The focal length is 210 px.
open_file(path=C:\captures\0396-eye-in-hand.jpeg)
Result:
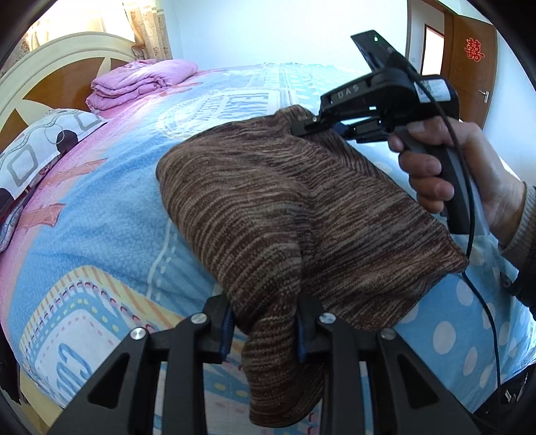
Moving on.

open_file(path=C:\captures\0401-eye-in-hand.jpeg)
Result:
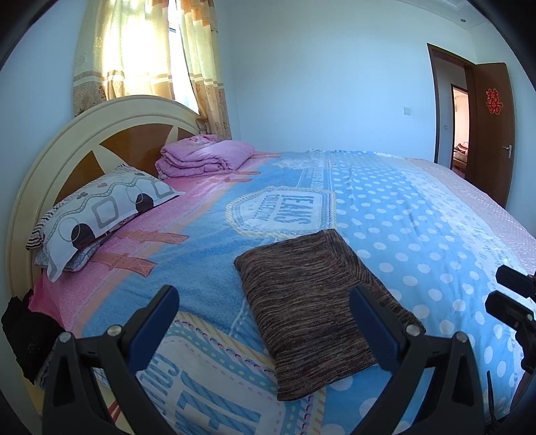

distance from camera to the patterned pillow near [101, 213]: 495 mm
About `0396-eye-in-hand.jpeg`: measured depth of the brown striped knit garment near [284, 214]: 115 mm
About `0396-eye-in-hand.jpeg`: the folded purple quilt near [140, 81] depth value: 631 mm
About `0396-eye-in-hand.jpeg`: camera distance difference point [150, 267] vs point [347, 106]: 27 mm
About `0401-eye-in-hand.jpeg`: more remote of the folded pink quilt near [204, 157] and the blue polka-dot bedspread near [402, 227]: the folded pink quilt
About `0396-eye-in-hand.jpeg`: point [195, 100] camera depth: 470 mm
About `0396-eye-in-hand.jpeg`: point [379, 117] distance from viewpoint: 140 mm
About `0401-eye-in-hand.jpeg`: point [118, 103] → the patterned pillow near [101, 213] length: 685 mm
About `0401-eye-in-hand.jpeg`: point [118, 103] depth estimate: 724 mm
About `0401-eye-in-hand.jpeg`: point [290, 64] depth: 1787 mm
